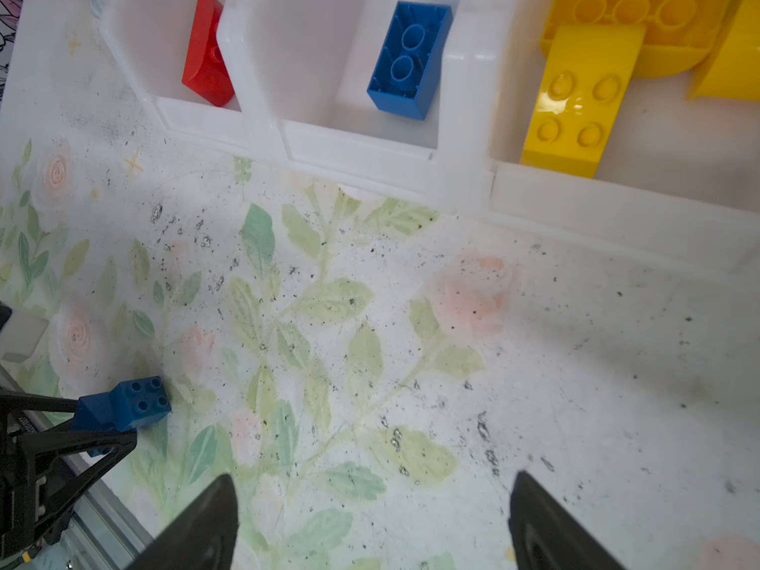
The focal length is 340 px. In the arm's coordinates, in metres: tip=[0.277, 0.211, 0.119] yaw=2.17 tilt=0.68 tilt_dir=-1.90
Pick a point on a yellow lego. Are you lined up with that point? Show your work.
Yellow lego: at (595, 51)
Spot straight below the gripper: (452, 403)
Error right in the picture ≈ 0.068 m
Error up in the picture ≈ 0.145 m
Picture right, in the arm's axes = (cos(yaw), sin(yaw)) = (cos(2.17), sin(2.17)) = (-0.564, 0.826)
Picture up, in the arm's axes = (-sin(yaw), cos(yaw)) = (-0.826, -0.564)
Move = error right · picture right + error up · picture up = 0.068 · (-0.564, 0.826) + 0.145 · (-0.826, -0.564) = (-0.158, -0.026) m
Target = tip + move = (0.277, 0.211) + (-0.158, -0.026) = (0.119, 0.185) m
Length of the move = √((-0.158)² + (-0.026)²) = 0.160 m
Lined up (within 0.02 m)? 0.160 ≥ 0.02, so no
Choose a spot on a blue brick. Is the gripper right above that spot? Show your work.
Blue brick: at (403, 85)
Spot straight below the gripper: (452, 403)
Error right in the picture ≈ -0.018 m
Error up in the picture ≈ 0.166 m
Picture right, in the arm's axes = (cos(yaw), sin(yaw)) = (cos(2.17), sin(2.17)) = (-0.564, 0.826)
Picture up, in the arm's axes = (-sin(yaw), cos(yaw)) = (-0.826, -0.564)
Move = error right · picture right + error up · picture up = -0.018 · (-0.564, 0.826) + 0.166 · (-0.826, -0.564) = (-0.127, -0.108) m
Target = tip + move = (0.277, 0.211) + (-0.127, -0.108) = (0.150, 0.103) m
Length of the move = √((-0.127)² + (-0.108)²) = 0.167 m
Lined up (within 0.02 m)? 0.167 ≥ 0.02, so no
